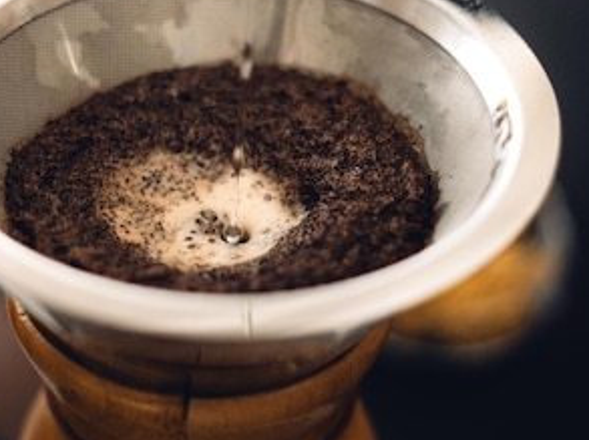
Farther one, the filter rim near (224, 310) or the wet coffee grounds near (280, 145)?
The wet coffee grounds
Is it more than 30 centimetres from the camera to the metal mesh filter near (208, 25)?
Yes
I want the one farther from the camera, the point at (382, 290) or the white foam on coffee near (195, 209).
The white foam on coffee near (195, 209)
Which is the more distant of the point at (390, 51) and the point at (224, 334)?
The point at (390, 51)
Between the metal mesh filter near (208, 25) and the filter rim near (224, 310), how far is it? Roughly is fine.
9 centimetres
In this picture, how far from the camera is the point at (141, 378)? Roughly is fine.
36 centimetres
Measure how far the wet coffee grounds near (280, 145) and the white foam on coffee near (195, 209) are from each other. Roughly is fine.
2 centimetres
